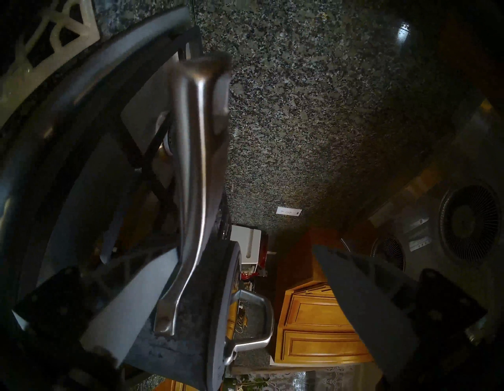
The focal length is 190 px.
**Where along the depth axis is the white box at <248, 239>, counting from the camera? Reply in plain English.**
The white box at <248, 239> sits about 107.0 centimetres away.

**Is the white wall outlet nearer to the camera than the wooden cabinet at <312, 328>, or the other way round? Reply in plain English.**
I'd say the white wall outlet.

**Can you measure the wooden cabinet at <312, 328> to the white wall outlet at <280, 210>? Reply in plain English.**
They're about 135.1 centimetres apart.

